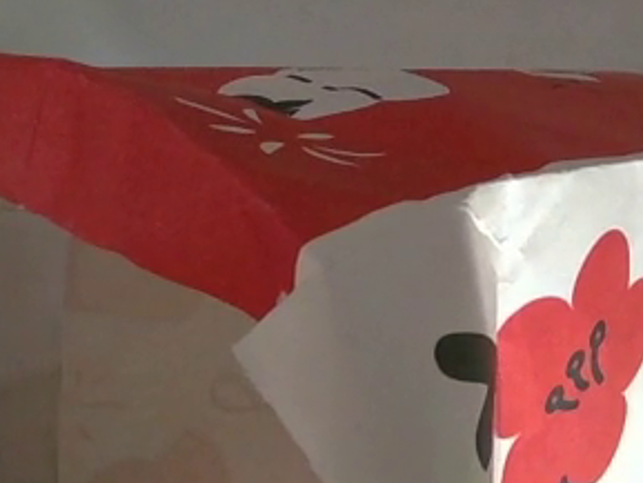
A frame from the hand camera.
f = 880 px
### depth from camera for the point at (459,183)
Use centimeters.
It's roughly 8.9 cm from the lens.

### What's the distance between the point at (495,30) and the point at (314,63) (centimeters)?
Roughly 10.2 cm.

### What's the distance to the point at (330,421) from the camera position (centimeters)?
7.7 cm or so.

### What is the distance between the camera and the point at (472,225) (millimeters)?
Approximately 85 mm.

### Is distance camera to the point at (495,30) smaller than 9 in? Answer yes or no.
no

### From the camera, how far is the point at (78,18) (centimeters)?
Maybe 56.1 cm.

